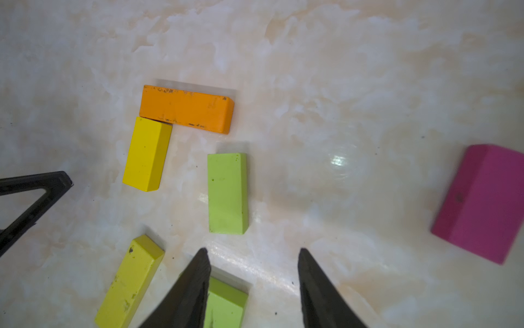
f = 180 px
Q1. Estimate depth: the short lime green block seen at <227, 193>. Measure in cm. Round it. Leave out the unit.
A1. 14

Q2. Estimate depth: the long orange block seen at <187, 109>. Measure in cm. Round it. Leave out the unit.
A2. 16

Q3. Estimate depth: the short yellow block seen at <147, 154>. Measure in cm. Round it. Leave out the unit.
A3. 16

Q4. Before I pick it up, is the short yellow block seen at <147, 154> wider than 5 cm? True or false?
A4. false

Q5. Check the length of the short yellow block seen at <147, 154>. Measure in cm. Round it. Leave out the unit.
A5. 6

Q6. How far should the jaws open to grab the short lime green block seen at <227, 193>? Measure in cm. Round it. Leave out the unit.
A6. 3

